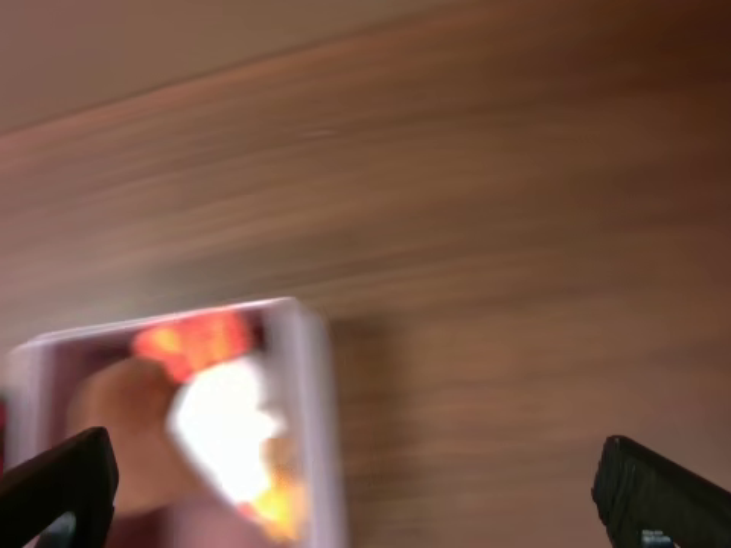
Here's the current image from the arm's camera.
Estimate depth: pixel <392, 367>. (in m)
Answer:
0.382 meters
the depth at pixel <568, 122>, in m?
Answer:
0.407 meters
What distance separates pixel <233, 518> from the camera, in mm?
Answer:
373 millimeters
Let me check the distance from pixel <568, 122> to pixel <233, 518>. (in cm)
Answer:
41.2 centimeters
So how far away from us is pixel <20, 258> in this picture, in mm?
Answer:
467 millimeters
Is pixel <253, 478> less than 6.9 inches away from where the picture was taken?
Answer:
no
